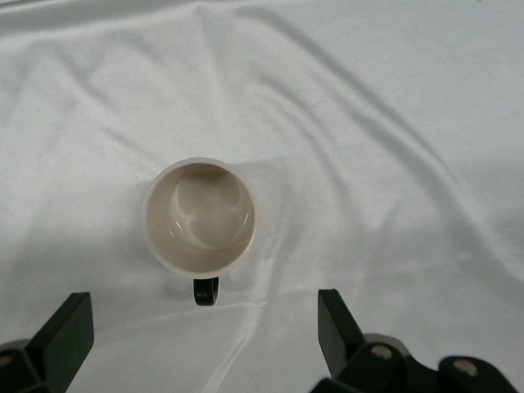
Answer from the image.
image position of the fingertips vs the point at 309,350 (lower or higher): higher
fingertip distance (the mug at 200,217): 8.7 inches
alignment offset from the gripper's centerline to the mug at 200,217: left: 0.7 inches, then down: 1.0 inches
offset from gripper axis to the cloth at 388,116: right: 6.6 inches, then up: 2.9 inches
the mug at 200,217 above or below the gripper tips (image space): above
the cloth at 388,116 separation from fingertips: 11.4 inches
